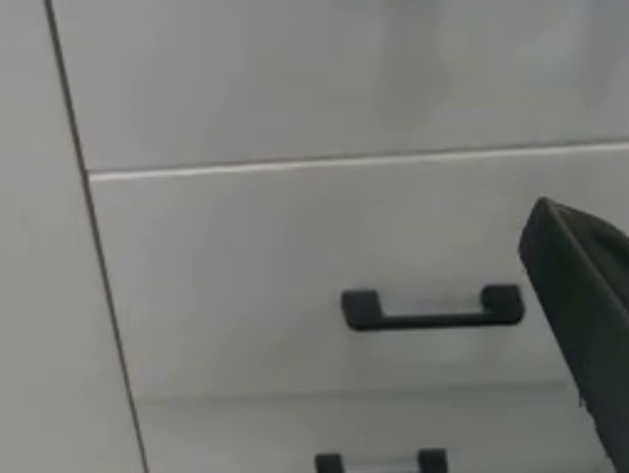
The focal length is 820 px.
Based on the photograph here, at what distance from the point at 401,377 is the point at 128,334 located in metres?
0.190

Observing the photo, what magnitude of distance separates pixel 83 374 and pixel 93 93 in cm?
22.8

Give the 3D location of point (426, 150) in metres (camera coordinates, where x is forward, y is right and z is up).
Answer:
(0.401, 0.051, 0.040)

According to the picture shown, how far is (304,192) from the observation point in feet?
1.338

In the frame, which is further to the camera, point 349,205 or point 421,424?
point 421,424

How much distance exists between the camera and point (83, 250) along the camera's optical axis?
41.4 centimetres

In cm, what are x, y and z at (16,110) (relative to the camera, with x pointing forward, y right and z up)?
(33.9, -12.9, 5.5)

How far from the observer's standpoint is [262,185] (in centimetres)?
40.0

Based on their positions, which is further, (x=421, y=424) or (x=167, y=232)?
(x=421, y=424)

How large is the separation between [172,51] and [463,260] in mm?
214

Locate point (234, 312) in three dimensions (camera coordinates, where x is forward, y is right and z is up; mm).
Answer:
(476, -48, -45)

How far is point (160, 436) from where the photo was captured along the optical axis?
1.894 ft

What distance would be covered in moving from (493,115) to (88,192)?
19.3cm

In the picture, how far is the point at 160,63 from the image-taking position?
1.100ft

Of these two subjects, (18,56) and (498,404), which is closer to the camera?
(18,56)

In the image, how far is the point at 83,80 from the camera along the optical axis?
0.334m

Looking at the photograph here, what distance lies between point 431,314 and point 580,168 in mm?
114

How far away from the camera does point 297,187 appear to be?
40.4cm

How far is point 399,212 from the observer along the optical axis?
1.413ft

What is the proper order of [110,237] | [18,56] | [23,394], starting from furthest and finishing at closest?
[23,394] → [110,237] → [18,56]

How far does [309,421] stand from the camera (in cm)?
58.9

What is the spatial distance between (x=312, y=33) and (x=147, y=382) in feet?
0.905

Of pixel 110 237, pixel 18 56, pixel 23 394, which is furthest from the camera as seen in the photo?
pixel 23 394
